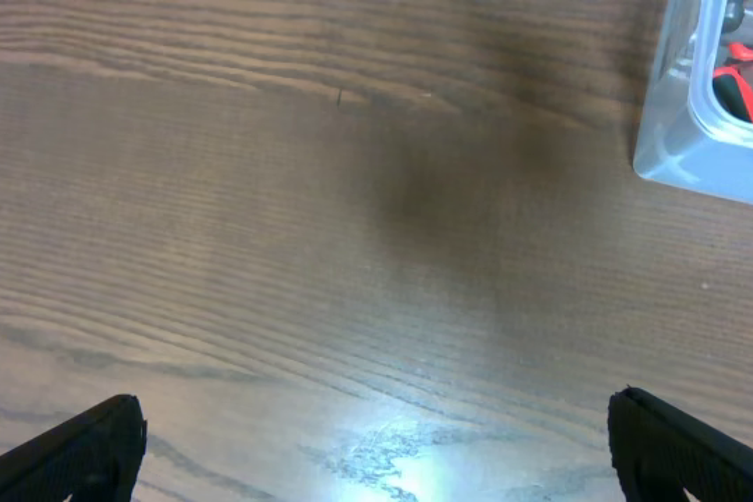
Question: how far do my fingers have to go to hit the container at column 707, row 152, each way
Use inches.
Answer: Move 5.1in right, 1.1in up and 4.3in forward.

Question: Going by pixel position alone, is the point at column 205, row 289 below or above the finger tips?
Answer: The point at column 205, row 289 appears above the finger tips in the photo.

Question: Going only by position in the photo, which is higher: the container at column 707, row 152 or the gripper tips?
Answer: The container at column 707, row 152 is higher in the photo.

